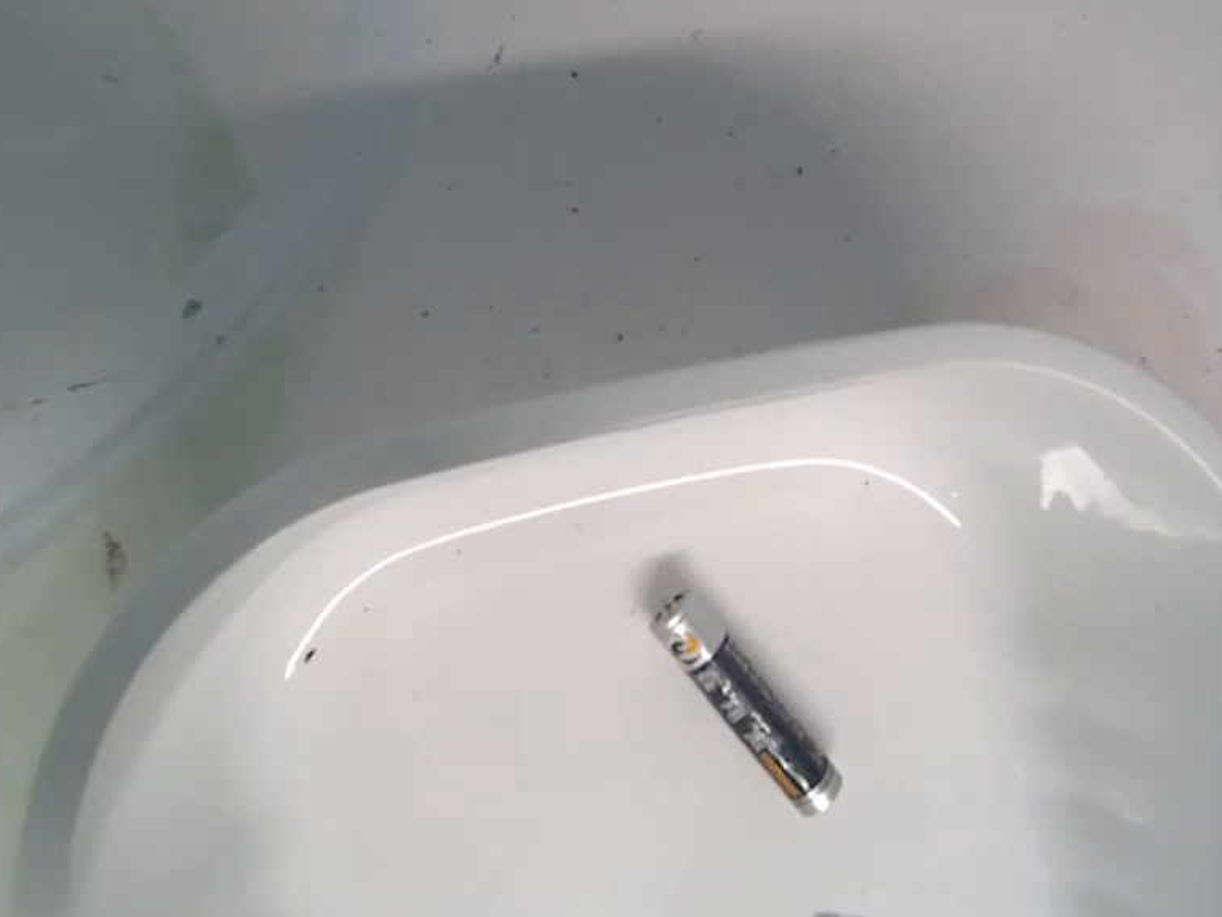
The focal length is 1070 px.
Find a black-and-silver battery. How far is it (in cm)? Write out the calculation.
Location: (706, 650)
Edges: (667, 602), (829, 804)
Size in pixels = sqrt((829 - 667)^2 + (804 - 602)^2) = 259 px
Real size ≈ 4.5 cm
Depth = focal length * real size / size in pixels = 1070 * 4.5 / 259 = 18.6 cm
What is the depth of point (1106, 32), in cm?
20.9
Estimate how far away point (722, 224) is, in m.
0.195
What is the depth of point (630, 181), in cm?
19.3
